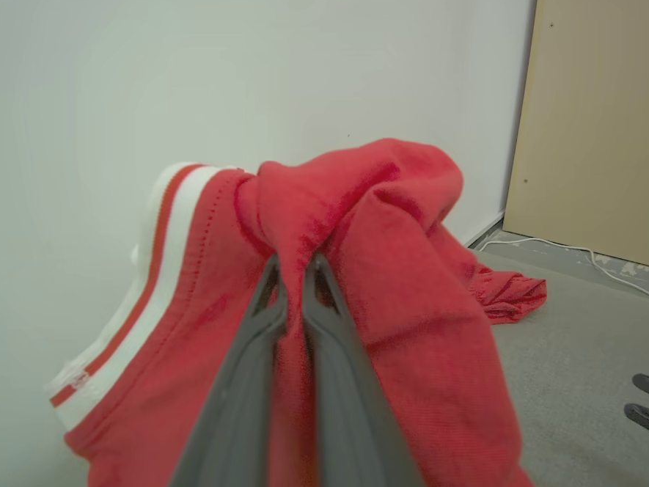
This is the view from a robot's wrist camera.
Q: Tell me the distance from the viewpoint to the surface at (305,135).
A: 57 centimeters
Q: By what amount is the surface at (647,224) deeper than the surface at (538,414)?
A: 63 centimeters
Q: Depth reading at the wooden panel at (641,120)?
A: 92 centimeters
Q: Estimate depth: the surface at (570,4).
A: 93 centimeters
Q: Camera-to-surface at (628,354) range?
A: 45 centimeters
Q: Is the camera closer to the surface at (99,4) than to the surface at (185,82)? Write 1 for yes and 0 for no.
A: 1
